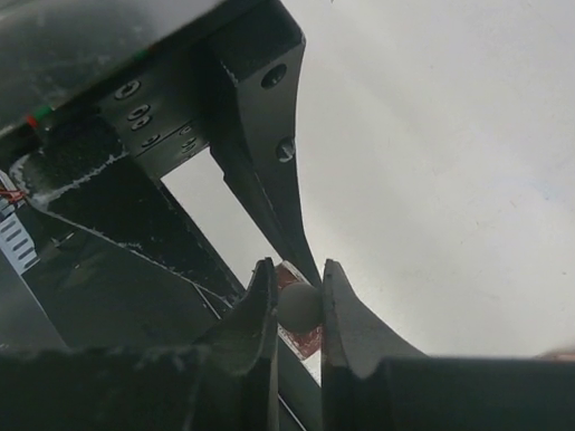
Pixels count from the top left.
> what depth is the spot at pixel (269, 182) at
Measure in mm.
142
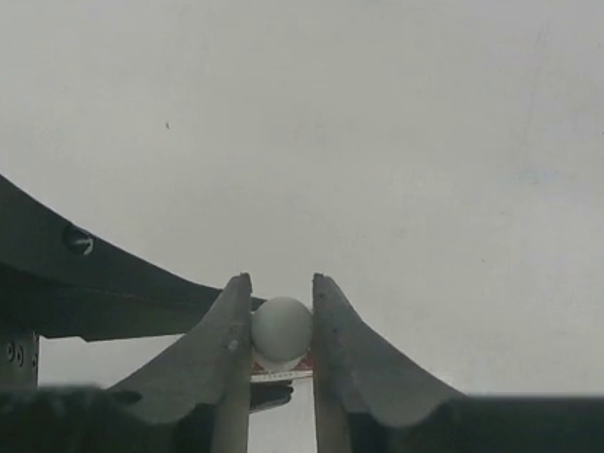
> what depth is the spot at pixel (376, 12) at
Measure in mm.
526
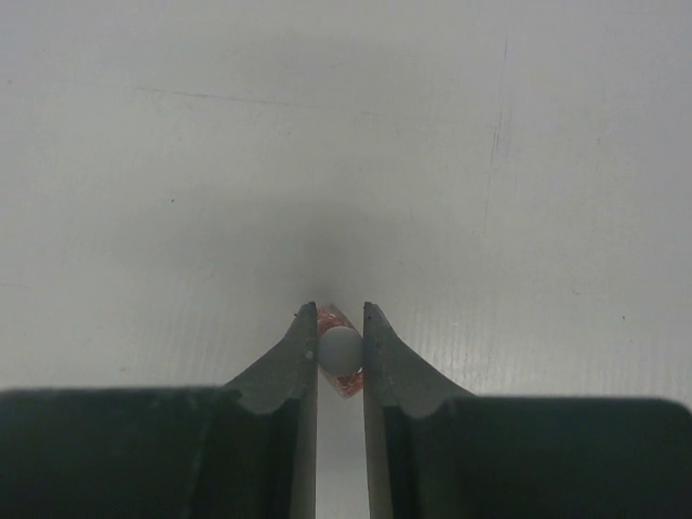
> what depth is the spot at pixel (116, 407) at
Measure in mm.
34
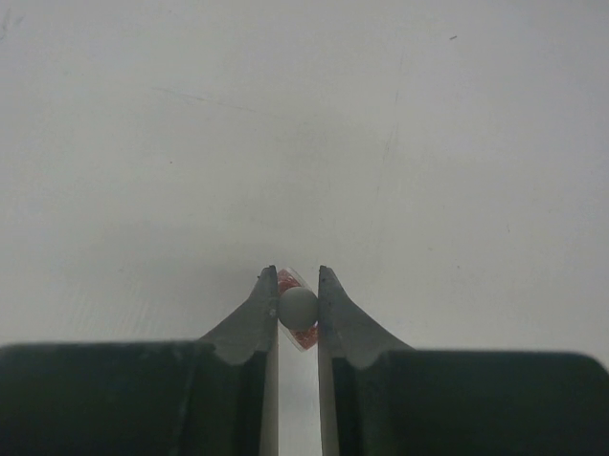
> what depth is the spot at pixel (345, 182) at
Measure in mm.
277
